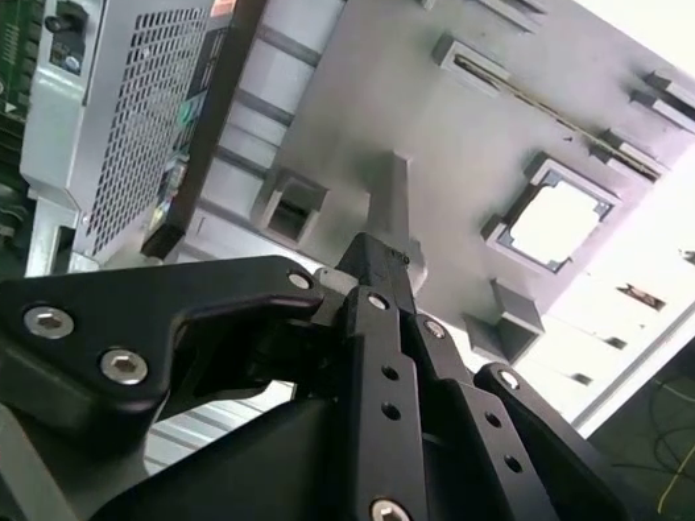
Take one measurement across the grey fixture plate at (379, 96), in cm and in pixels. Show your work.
Actual size ≈ 21.5 cm
Edge pixels: (318, 68), (628, 214)
Apparent size = √((628 - 318)² + (214 - 68)²) = 343 px
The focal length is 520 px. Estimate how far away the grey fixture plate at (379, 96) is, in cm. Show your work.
Distance from the camera = focal length × actual size / apparent size = 520 × 21.5 / 343 = 32.6 cm
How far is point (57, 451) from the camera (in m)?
0.069
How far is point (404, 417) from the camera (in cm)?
8.5
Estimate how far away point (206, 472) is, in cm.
6.8
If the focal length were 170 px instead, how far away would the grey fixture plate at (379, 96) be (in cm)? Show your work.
Distance from the camera = focal length × actual size / apparent size = 170 × 21.5 / 343 = 10.7 cm
